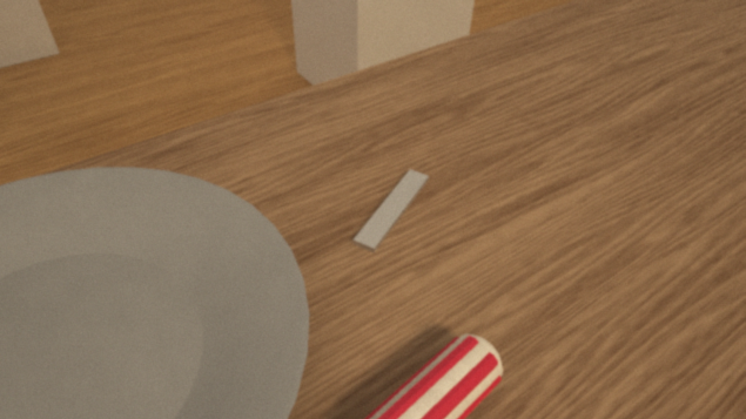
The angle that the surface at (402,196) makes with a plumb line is 89 deg.
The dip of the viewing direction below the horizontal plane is 43 deg.
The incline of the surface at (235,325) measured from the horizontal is 20 deg.
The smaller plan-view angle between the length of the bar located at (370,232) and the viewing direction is 27 deg.
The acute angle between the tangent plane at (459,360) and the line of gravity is 82 deg.
